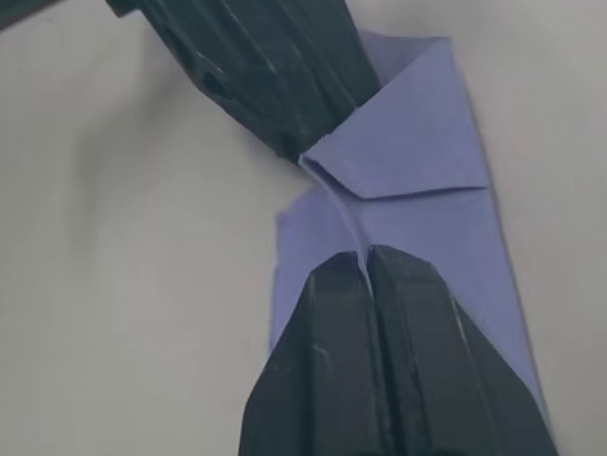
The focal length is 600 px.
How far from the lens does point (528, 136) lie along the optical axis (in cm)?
12.0

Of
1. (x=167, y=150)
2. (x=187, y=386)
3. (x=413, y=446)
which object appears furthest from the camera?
(x=167, y=150)

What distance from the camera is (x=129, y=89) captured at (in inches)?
6.74

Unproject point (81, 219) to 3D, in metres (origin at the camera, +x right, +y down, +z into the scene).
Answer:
(-0.054, -0.002, 0.148)

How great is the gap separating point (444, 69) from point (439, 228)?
3.8cm

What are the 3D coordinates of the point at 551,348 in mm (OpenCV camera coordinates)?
(40, 19, 97)

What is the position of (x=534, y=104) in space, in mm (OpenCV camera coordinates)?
(48, -26, 124)

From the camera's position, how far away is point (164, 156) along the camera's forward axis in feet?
0.489

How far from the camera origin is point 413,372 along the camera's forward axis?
0.066 meters

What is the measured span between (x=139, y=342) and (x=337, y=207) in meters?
0.048

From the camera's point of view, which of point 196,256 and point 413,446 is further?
point 196,256

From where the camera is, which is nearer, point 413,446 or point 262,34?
point 413,446

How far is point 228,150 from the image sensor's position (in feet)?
0.462

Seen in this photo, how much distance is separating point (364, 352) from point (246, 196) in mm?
68

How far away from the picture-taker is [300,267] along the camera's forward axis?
114mm

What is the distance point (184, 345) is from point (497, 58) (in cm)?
9.2

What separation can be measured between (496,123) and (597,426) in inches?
2.41

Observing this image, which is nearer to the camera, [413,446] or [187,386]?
[413,446]

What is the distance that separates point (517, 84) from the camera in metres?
0.127

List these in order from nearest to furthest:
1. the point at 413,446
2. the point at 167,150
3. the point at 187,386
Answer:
1. the point at 413,446
2. the point at 187,386
3. the point at 167,150

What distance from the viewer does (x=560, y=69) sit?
127 millimetres

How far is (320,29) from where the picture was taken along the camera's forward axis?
0.122m

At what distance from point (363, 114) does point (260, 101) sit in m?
0.021
